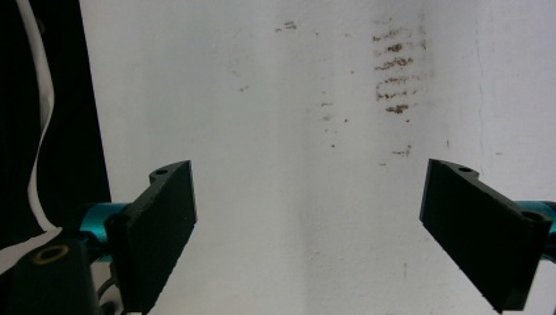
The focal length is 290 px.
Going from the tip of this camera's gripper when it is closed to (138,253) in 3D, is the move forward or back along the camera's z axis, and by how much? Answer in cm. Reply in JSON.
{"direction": "back", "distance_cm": 4.7}

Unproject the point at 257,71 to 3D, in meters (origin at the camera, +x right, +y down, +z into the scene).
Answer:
(-0.015, -0.066, 0.220)

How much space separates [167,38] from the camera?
8.75 inches

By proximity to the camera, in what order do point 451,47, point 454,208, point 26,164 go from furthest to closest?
point 26,164
point 451,47
point 454,208

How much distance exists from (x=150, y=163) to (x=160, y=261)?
17.5cm

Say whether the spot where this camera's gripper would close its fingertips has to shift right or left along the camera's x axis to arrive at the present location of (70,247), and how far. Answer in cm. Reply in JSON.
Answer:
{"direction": "left", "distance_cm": 5.3}

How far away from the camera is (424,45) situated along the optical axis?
0.21 meters

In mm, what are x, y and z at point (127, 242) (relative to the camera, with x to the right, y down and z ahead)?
(-33, 19, 63)

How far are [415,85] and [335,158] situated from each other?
8.1 centimetres

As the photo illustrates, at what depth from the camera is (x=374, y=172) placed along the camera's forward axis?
0.22m

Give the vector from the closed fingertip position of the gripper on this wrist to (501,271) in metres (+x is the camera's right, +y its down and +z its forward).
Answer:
(0.045, 0.021, -0.045)

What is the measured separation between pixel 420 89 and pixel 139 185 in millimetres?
235

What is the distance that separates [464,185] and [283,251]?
6.88 inches

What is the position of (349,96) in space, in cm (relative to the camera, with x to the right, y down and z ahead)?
(5.5, -4.6, 21.8)

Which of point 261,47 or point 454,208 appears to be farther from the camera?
point 261,47

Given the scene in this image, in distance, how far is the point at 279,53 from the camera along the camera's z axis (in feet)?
0.71

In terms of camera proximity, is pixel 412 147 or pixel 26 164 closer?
pixel 412 147

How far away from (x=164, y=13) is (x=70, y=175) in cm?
20.4

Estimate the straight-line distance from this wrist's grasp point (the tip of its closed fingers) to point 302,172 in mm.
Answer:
114

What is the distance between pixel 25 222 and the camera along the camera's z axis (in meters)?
0.30

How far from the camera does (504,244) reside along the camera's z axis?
0.07 m

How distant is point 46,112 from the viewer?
30.5 centimetres

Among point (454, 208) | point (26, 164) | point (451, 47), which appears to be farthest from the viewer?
point (26, 164)

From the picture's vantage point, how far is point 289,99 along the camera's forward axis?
8.70 inches

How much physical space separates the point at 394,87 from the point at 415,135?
40mm

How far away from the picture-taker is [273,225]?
0.23 metres
